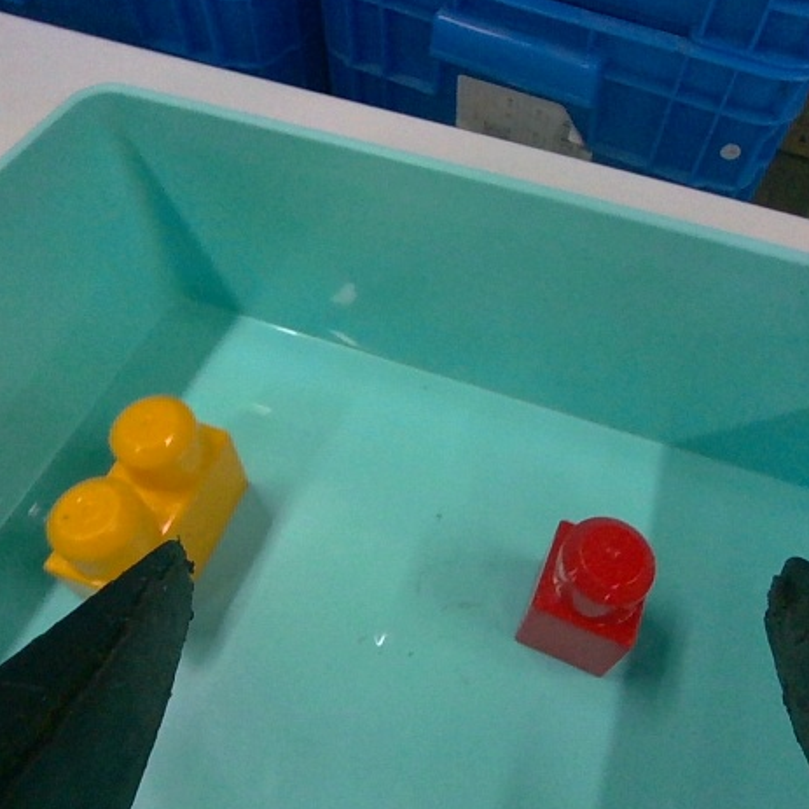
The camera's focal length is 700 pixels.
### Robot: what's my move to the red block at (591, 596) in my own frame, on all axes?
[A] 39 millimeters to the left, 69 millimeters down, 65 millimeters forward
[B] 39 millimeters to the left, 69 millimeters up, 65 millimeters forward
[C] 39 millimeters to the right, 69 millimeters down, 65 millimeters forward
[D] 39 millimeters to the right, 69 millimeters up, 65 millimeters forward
[C] 39 millimeters to the right, 69 millimeters down, 65 millimeters forward

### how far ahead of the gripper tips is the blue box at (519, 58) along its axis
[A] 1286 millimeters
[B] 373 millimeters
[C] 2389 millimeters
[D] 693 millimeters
[B] 373 millimeters

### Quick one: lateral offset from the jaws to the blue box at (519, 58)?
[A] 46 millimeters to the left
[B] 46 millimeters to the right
[B] 46 millimeters to the right

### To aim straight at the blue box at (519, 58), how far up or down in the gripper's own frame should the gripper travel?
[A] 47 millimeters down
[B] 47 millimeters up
[B] 47 millimeters up

